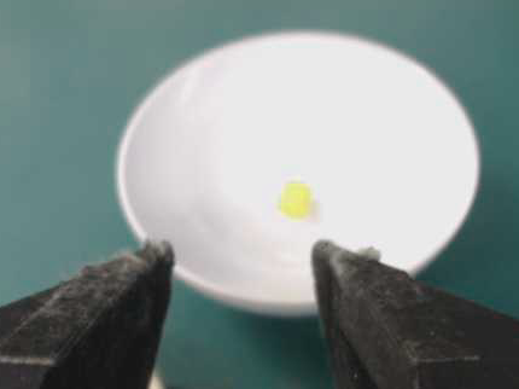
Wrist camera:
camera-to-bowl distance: 400 mm
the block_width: 17 mm
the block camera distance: 376 mm
